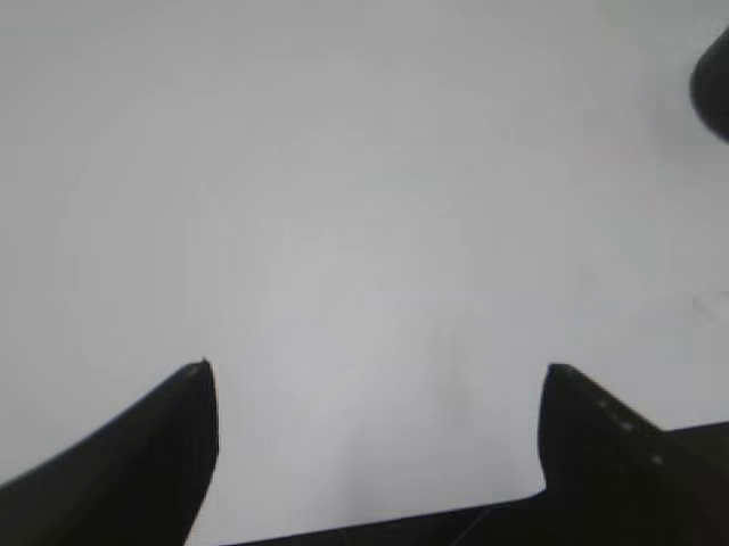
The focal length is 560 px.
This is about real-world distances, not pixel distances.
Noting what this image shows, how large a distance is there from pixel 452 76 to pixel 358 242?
0.155 metres

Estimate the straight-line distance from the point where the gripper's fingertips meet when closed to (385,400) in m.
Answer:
0.248

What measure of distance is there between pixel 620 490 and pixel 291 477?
0.296 metres

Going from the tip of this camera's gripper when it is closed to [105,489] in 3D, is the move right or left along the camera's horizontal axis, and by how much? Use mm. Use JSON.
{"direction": "left", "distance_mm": 37}

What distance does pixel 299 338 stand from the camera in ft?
1.245

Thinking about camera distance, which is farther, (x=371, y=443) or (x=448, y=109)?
(x=448, y=109)

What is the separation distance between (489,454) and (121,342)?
255 mm

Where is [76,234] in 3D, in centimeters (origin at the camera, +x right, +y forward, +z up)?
(-21.5, 41.7, 1.7)

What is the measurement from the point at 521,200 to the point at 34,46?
424 millimetres

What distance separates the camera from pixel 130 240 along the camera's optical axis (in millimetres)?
412

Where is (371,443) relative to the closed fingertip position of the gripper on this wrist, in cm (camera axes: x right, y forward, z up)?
(0.0, 23.3, -8.5)

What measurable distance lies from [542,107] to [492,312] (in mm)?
164

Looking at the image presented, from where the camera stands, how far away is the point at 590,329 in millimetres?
366

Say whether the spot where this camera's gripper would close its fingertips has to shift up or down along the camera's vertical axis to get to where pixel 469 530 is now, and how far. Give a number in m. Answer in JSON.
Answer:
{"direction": "down", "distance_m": 0.127}

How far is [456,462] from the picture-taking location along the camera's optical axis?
1.129 feet

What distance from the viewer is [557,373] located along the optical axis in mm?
112

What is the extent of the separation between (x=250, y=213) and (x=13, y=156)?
0.200 metres

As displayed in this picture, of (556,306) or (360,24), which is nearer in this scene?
(556,306)

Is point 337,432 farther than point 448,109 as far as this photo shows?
No

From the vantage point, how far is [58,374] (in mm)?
382

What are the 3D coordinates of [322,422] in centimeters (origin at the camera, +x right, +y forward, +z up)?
(-2.9, 36.0, -10.6)

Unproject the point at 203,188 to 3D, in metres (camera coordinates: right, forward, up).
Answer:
(-0.124, 0.423, 0.052)

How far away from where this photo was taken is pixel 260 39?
1.521 ft

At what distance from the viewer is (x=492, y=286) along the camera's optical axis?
1.251ft

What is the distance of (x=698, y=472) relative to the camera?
0.256 feet
